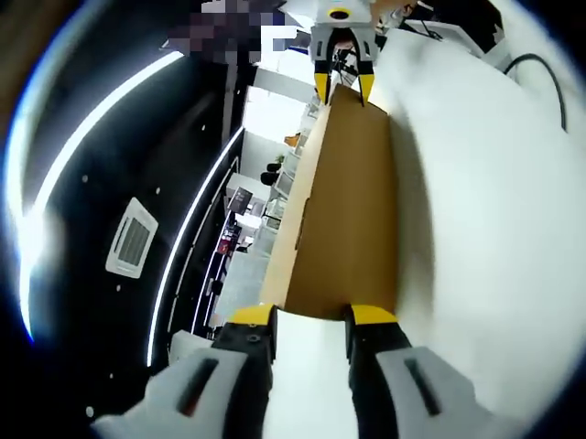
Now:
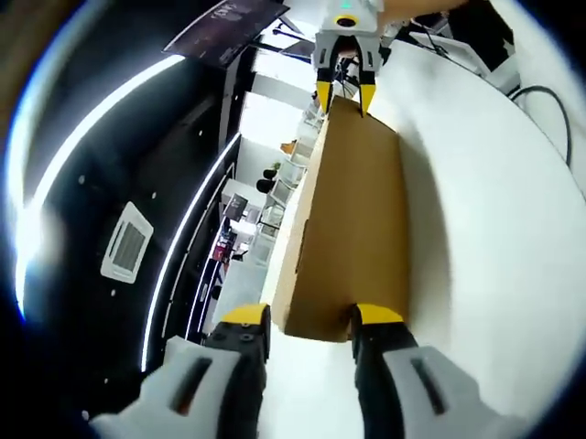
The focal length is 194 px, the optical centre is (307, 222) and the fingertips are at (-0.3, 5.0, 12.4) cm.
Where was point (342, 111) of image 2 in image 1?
[343, 100]
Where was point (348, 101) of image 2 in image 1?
[347, 89]
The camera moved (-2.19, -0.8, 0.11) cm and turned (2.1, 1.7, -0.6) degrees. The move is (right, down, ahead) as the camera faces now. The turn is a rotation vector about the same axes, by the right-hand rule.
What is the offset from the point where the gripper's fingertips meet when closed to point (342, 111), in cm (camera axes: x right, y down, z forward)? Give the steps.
Same point in image 1: (343, 100)
Lens distortion: too large to triangulate
Estimated depth ≈ 22.1 cm
Right of the camera ≈ 4.7 cm
Down from the camera ≈ -14.6 cm
From the fingertips = (right, down, depth) − fingertips = (4.7, -14.6, 22.1) − (-0.3, 5.0, 12.4) = (5.0, -19.6, 9.7) cm
Between the fingers? no
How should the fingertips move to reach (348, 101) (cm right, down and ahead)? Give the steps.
Same point in image 1: (347, 89)
Lens distortion: too large to triangulate
Estimated depth ≈ 23.9 cm
Right of the camera ≈ 6.1 cm
Down from the camera ≈ -17.8 cm
From the fingertips = (right, down, depth) − fingertips = (6.1, -17.8, 23.9) − (-0.3, 5.0, 12.4) = (6.4, -22.8, 11.5) cm
Between the fingers? no
